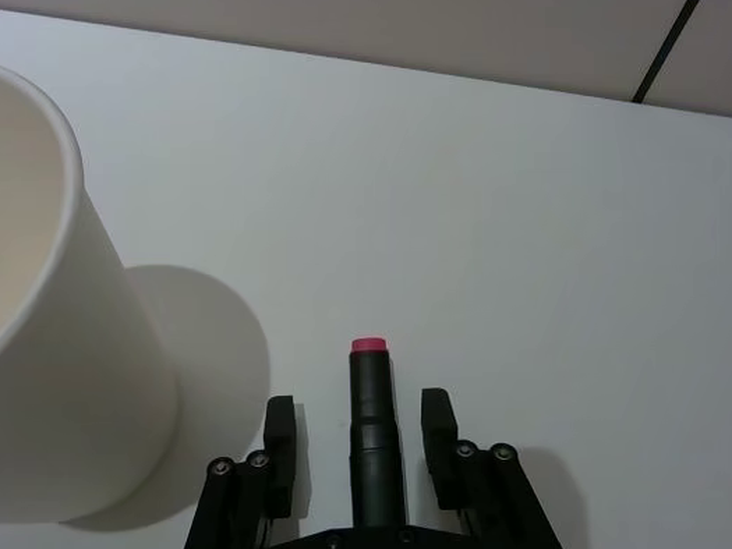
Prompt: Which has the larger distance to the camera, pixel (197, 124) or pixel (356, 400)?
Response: pixel (197, 124)

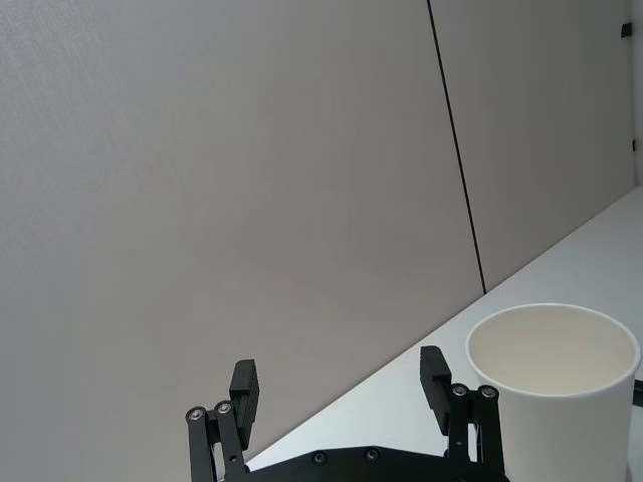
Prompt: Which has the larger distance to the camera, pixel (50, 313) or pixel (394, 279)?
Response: pixel (394, 279)

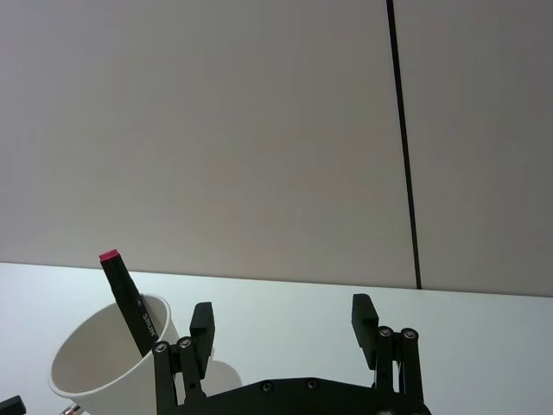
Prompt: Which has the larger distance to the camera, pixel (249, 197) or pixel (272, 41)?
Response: pixel (249, 197)

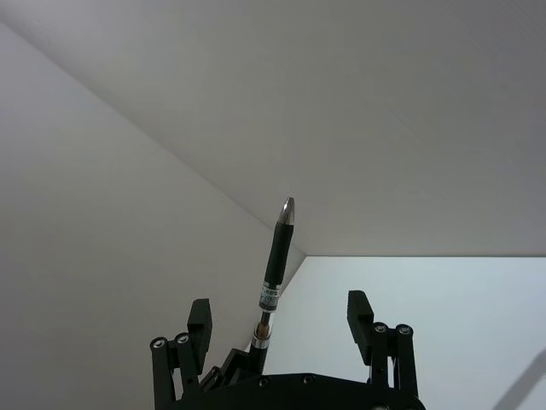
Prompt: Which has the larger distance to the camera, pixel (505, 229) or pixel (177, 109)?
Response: pixel (177, 109)

